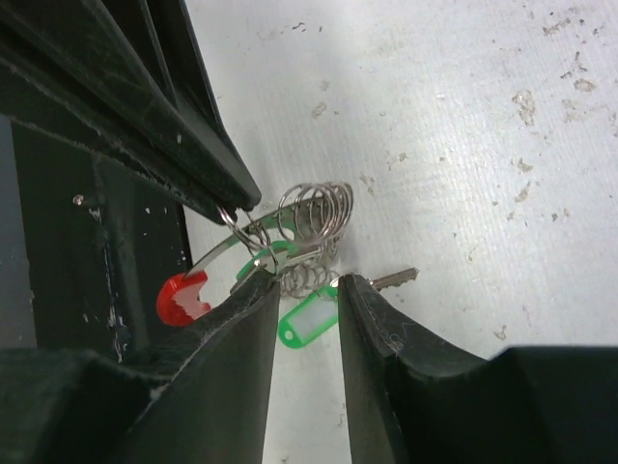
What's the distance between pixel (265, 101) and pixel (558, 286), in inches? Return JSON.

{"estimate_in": 8.3}

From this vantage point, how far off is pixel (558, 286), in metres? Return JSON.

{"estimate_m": 0.224}

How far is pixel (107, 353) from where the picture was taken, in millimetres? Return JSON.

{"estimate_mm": 295}

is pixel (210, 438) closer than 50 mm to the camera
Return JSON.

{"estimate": false}

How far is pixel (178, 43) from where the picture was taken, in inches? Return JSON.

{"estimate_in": 5.4}

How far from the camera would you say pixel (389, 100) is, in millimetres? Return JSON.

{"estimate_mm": 260}

